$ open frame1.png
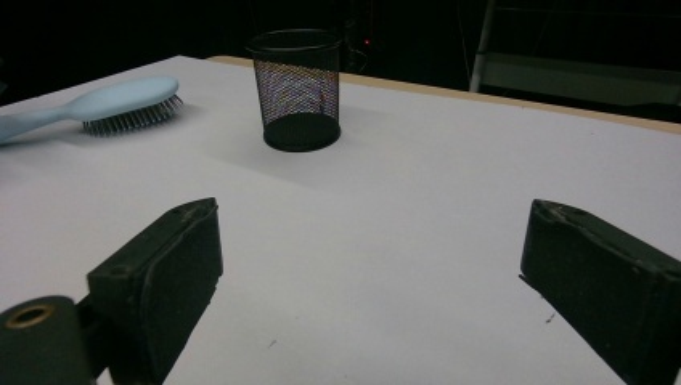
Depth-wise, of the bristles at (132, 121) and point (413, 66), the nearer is the bristles at (132, 121).
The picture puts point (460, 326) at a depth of 18.7 centimeters.
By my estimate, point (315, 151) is 34.6 centimeters from the camera.
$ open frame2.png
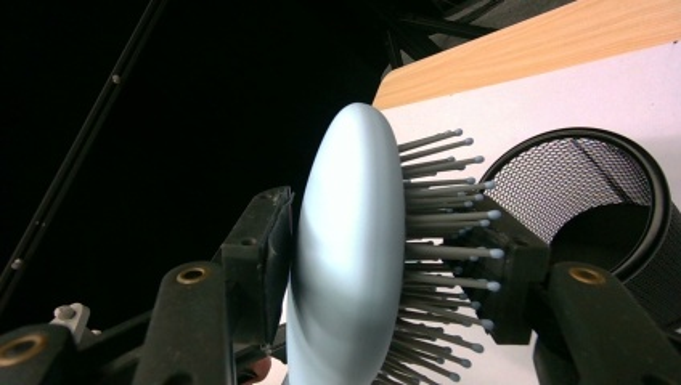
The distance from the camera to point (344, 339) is 7.3 centimeters.
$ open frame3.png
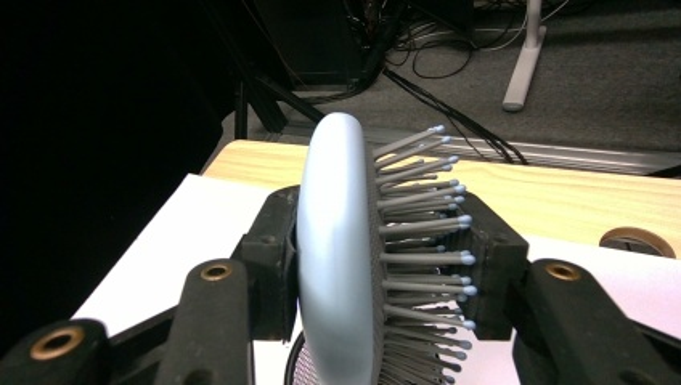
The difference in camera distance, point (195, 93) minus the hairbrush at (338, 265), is 126.4 centimeters.
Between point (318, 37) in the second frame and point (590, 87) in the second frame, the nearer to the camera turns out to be point (590, 87) in the second frame.
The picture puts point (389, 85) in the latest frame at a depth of 161.0 centimeters.
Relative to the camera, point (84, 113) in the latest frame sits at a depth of 101.0 centimeters.
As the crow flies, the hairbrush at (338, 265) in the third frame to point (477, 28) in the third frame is 189.8 centimeters.
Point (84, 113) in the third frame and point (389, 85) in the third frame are 117.3 centimeters apart.
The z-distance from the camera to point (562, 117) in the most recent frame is 118.3 centimeters.
